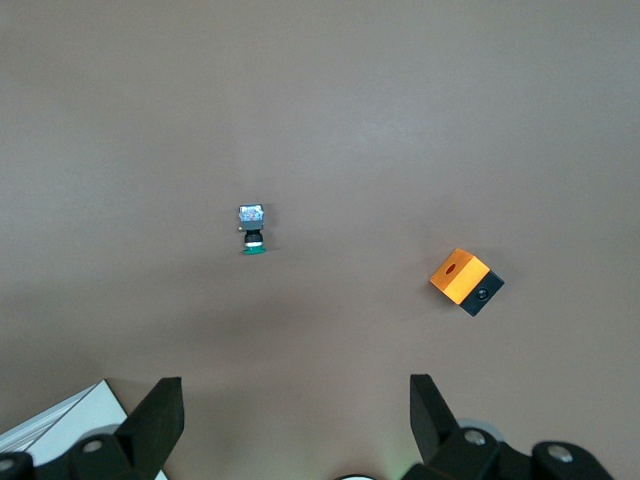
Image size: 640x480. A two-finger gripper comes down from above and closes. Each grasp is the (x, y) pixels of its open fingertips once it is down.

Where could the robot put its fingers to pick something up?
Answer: [[238, 229], [270, 227]]

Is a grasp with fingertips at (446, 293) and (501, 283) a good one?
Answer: No

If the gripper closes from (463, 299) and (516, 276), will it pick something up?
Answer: No

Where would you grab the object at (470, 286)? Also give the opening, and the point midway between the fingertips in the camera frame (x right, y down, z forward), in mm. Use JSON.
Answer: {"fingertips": [[454, 307], [483, 259]], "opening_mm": 87, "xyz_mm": [230, 66, 607]}

